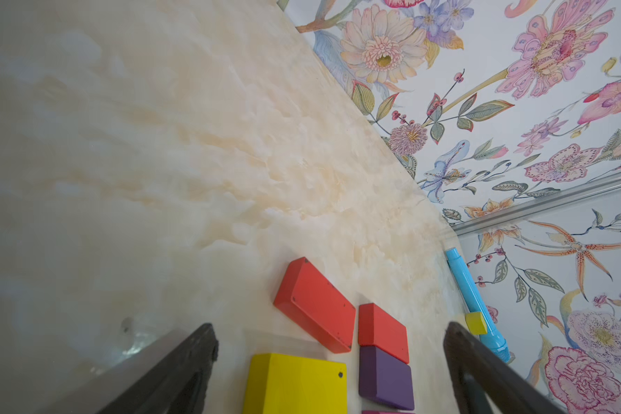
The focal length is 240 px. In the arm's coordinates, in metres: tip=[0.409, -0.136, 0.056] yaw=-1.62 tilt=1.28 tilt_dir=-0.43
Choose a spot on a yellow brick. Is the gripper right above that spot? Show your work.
Yellow brick: pixel (295, 385)
Where the gripper would land: (256, 346)
Gap right in the image ≈ 0.016 m
Gap up in the image ≈ -0.015 m
Image right, in the arm's axes = (cos(yaw), sin(yaw)) = (cos(-1.62), sin(-1.62)) = (-0.049, -0.999)
Image up, in the arm's axes = (-sin(yaw), cos(yaw)) = (0.999, -0.049)
Move = gap right * image right + gap up * image up = 0.016 * (-0.049, -0.999) + (-0.015) * (0.999, -0.049) = (-0.016, -0.015) m
New position = tip + move = (0.409, -0.136) + (-0.016, -0.015) = (0.393, -0.151) m
Length of the move = sqrt((-0.016)^2 + (-0.015)^2) = 0.022 m
Lined up (within 0.02 m)? 0.022 >= 0.02, so no
